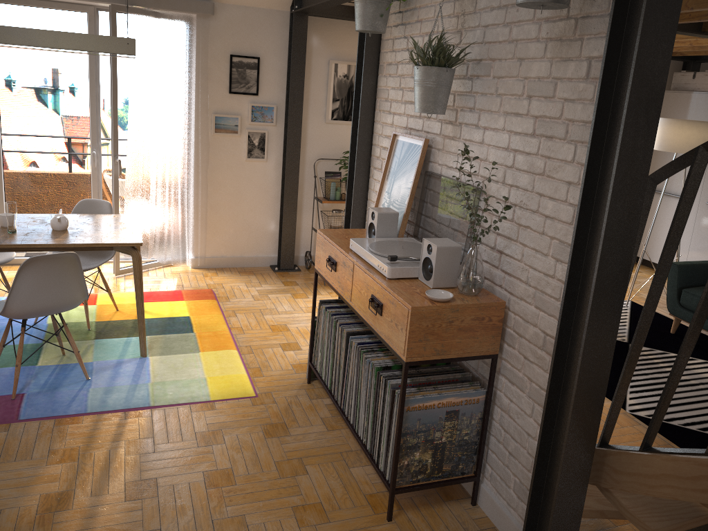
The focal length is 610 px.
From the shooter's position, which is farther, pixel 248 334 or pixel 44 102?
pixel 44 102

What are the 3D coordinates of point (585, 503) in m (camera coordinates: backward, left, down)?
(-2.48, -0.94, 1.07)

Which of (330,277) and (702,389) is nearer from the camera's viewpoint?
(330,277)

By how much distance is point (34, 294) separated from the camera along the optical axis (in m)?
3.17

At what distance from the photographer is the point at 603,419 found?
11.7 ft

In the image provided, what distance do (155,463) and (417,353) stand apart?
1.38 meters

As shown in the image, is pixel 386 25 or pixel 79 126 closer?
pixel 386 25

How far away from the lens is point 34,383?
135 inches

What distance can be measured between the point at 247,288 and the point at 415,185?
259 centimetres

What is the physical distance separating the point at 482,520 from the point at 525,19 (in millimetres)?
2090

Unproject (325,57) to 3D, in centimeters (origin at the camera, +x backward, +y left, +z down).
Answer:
(-568, 26, -168)

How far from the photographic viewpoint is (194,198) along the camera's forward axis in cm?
557

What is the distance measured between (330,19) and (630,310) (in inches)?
150

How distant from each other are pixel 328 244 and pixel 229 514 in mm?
1397

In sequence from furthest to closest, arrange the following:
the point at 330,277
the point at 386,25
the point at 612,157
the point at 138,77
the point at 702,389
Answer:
the point at 138,77, the point at 702,389, the point at 386,25, the point at 330,277, the point at 612,157

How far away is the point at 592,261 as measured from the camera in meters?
2.02

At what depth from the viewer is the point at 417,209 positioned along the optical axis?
125 inches

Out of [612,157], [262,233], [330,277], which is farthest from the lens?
[262,233]

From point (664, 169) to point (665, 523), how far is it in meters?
1.18

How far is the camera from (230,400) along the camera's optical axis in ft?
11.3

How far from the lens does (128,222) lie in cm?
415

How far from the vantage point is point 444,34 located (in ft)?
8.95

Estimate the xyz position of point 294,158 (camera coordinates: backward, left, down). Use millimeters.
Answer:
(-5644, 545, -744)
